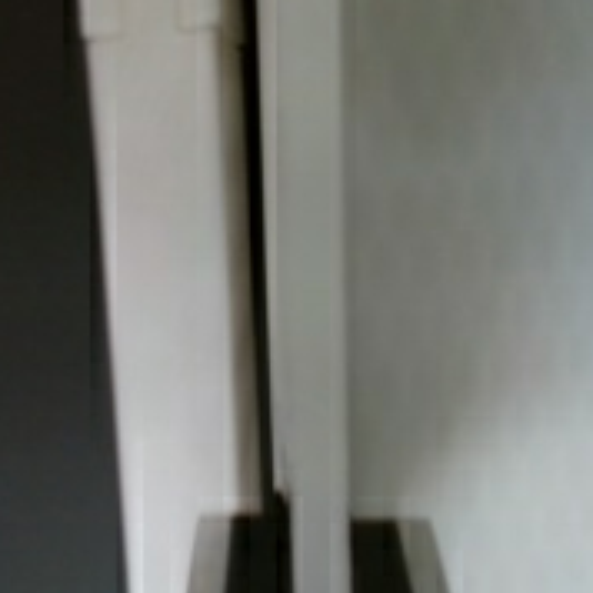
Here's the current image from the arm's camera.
the spot at (138, 178) distance to camera: 3 in
range the spot at (88, 154) to the spot at (558, 474): 4 in
deeper of the spot at (371, 8) and the spot at (71, 231): the spot at (71, 231)
